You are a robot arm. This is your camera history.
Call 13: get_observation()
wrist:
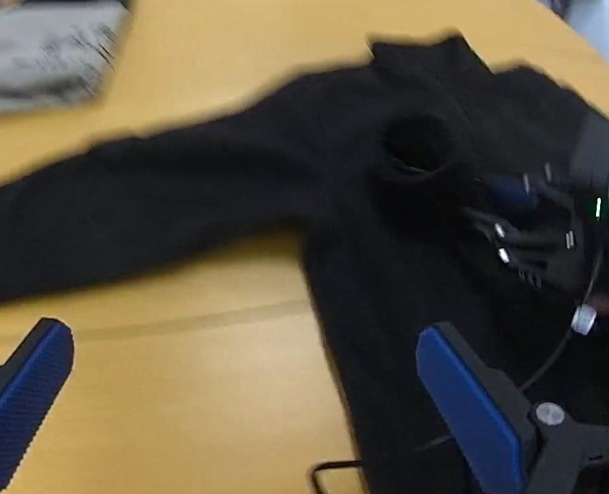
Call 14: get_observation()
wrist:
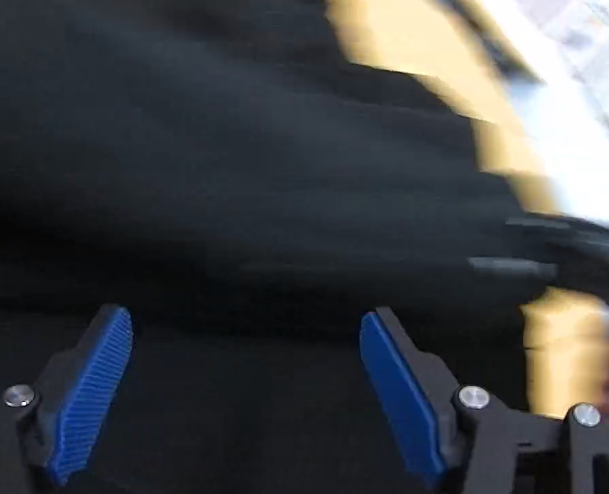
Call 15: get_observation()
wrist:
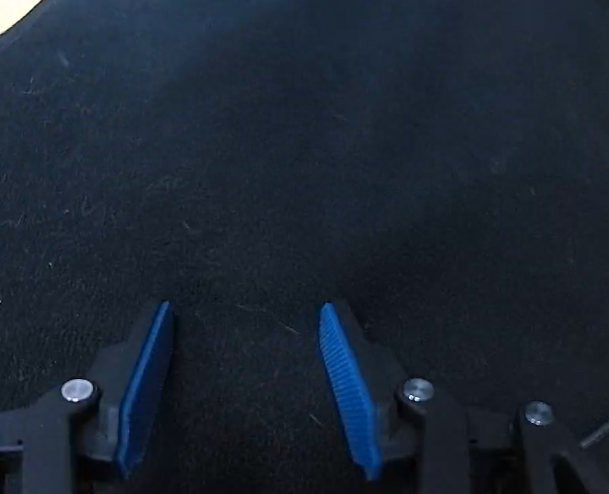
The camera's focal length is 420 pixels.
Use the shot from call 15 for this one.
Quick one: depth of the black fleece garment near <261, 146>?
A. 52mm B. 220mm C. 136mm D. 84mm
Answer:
C
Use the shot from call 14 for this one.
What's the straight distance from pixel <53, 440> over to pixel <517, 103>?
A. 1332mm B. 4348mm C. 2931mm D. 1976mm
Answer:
D
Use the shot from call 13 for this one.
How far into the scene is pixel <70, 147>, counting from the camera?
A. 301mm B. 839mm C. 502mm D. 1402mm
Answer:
C
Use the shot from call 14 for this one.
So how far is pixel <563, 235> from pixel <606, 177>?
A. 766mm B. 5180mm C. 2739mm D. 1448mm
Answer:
D
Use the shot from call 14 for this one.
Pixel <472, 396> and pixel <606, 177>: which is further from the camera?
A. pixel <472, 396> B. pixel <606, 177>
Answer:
B
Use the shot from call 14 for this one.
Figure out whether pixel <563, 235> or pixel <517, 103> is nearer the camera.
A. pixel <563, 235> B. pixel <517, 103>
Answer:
A
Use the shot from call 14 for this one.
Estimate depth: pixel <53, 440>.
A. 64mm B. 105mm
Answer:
A
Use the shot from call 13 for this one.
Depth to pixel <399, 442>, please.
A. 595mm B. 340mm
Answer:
B
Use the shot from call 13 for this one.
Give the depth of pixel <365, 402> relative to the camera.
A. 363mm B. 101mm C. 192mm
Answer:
A
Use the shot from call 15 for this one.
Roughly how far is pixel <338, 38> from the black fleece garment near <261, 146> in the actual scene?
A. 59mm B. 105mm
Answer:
A
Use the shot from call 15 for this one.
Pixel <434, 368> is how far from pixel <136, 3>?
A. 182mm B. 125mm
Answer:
A
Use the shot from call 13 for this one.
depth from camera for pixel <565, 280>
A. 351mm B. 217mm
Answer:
A
